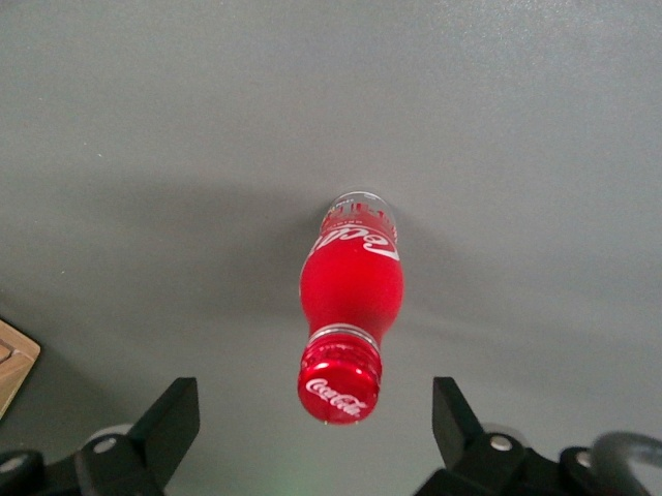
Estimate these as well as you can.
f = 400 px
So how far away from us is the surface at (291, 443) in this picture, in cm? 37.6cm
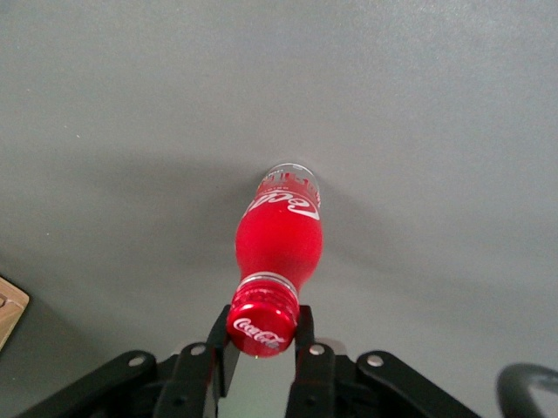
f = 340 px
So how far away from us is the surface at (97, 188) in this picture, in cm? 31.4cm
